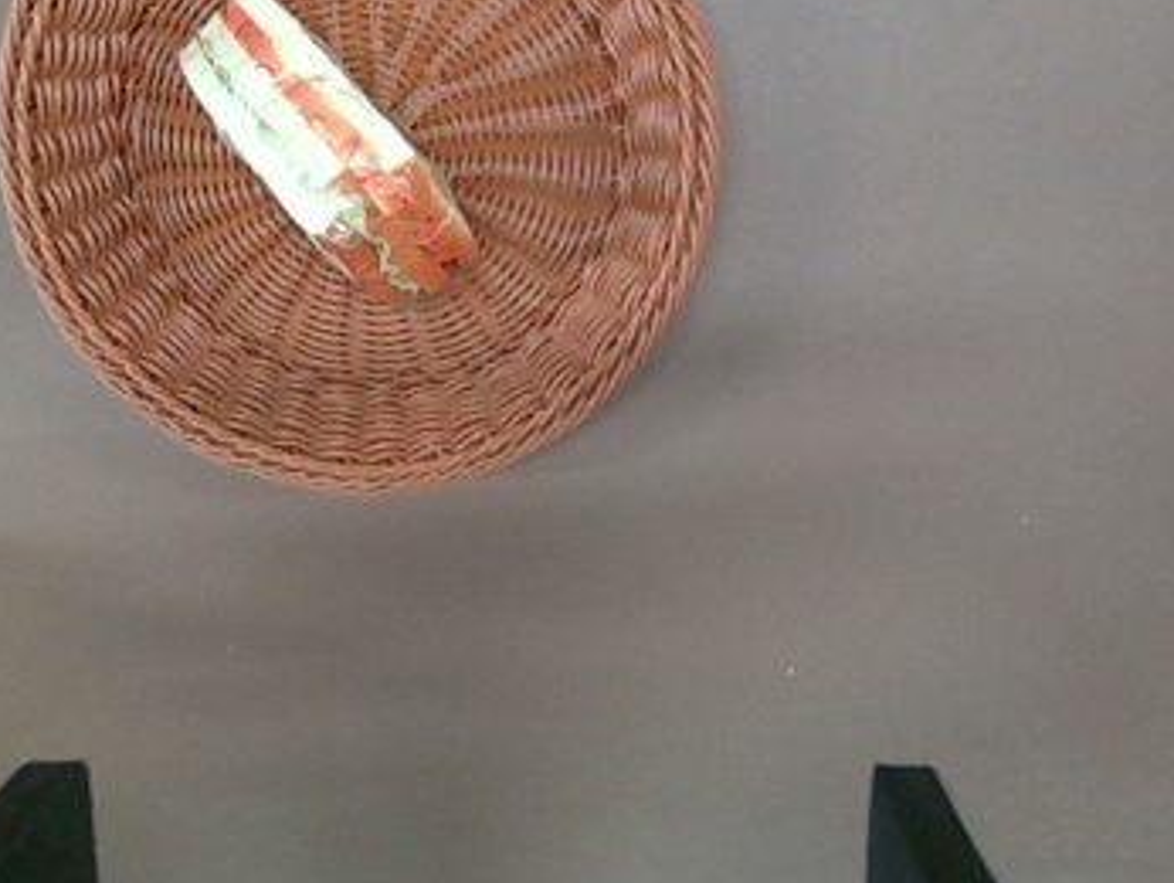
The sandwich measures 4.7cm across.
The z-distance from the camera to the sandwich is 47.3cm.
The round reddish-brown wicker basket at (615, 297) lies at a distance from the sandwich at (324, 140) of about 14.8cm.
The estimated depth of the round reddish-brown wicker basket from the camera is 56.1cm.
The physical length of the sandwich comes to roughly 14.2cm.
